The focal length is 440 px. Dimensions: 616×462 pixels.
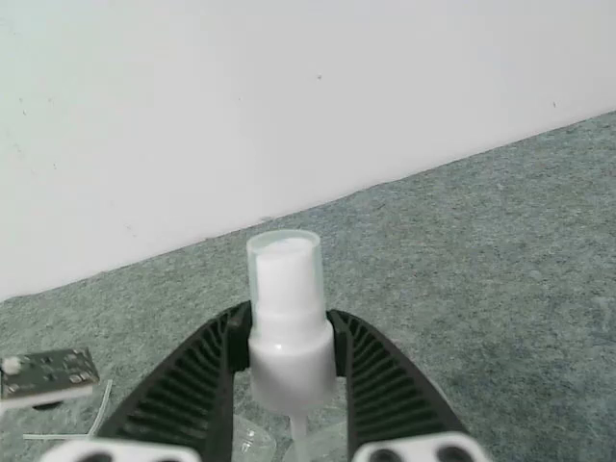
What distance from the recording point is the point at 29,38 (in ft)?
1.080

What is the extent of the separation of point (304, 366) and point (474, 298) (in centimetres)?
20.4

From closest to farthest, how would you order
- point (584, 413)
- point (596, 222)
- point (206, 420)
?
1. point (206, 420)
2. point (584, 413)
3. point (596, 222)

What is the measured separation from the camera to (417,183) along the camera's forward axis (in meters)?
0.397

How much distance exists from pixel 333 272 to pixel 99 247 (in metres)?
0.232

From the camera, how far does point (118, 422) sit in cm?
8.2

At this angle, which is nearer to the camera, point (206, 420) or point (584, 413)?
point (206, 420)

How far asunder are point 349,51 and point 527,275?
228mm

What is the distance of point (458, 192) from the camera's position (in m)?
0.368

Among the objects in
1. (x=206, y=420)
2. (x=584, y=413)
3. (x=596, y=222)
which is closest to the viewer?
(x=206, y=420)

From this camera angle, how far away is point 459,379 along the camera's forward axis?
247 mm

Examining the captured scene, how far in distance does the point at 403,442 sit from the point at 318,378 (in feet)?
0.130

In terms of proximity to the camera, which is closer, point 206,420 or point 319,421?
point 206,420

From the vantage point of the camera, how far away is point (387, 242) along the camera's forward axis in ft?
1.152

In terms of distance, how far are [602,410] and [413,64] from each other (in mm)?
294

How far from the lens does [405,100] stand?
39.9 cm

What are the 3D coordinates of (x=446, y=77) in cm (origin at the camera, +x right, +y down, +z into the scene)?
(12.7, -13.5, 39.2)

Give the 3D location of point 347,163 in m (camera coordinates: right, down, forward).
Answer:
(0.042, -0.063, 0.418)

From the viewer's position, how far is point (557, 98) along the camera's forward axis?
41.1cm

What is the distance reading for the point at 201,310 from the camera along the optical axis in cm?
35.1

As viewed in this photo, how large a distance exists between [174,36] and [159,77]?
0.035 m

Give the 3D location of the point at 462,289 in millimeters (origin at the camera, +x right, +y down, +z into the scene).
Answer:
(106, 41, 294)

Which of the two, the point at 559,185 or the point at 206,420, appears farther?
the point at 559,185
